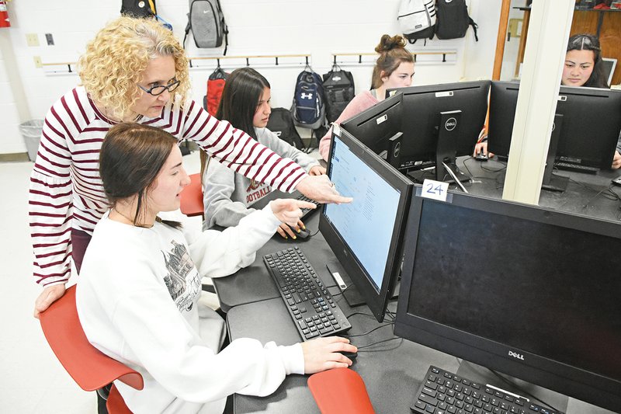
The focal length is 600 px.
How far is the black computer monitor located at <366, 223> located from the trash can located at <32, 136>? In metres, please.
3.68 meters
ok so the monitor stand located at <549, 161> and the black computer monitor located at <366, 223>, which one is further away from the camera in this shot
the monitor stand
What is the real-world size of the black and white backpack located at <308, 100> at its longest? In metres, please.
0.45 meters
